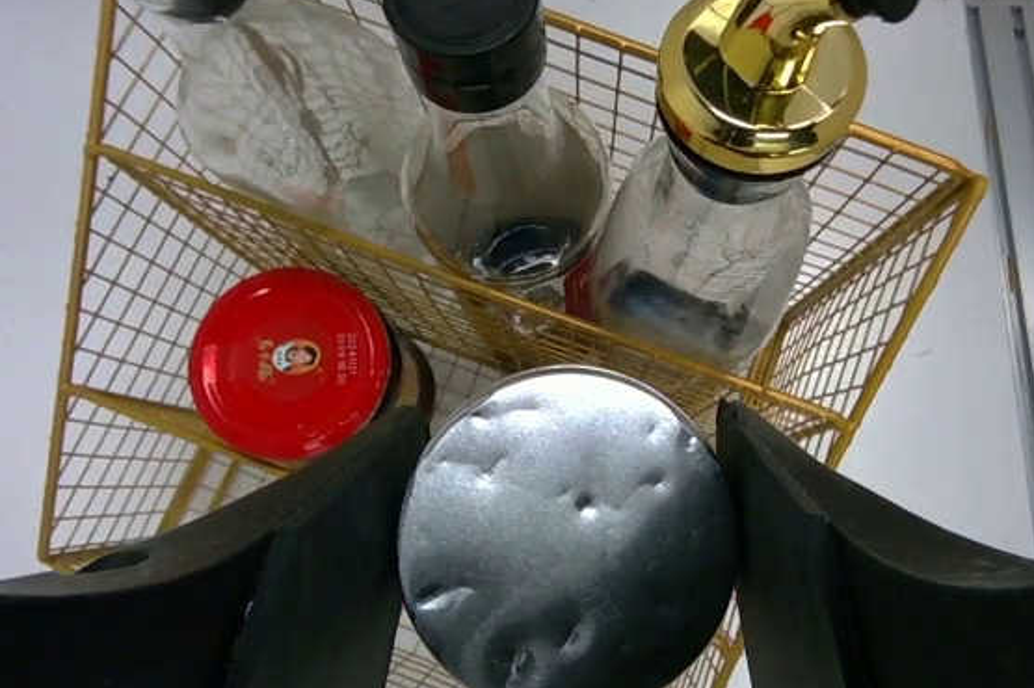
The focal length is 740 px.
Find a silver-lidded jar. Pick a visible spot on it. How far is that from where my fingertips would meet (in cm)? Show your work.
Where the fingertips would meet: at (572, 418), depth ≈ 14.9 cm
Silver-lidded jar: at (568, 540), depth ≈ 12.2 cm
Forward = object depth - fingertip depth = 12.2 - 14.9 = -2.7 cm
Right of the fingertips ≈ 0.0 cm
Down from the fingertips ≈ 1.7 cm
Straight-line distance = √(forward² + right² + down²) = √((-2.7)² + 0.0² + 1.7²) = 3.2 cm
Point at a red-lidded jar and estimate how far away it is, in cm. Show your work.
Location: (294, 359)
Edge pixels: (195, 397), (391, 329)
Size in the image = √((391 - 195)² + (397 - 329)²) = 207 px
Physical size ≈ 6.7 cm
Distance from the camera = focal length × physical size / size in the image = 740 × 6.7 / 207 = 24.0 cm
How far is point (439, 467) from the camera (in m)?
0.123
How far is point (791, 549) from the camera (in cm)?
9.6
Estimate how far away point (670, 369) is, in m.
0.230
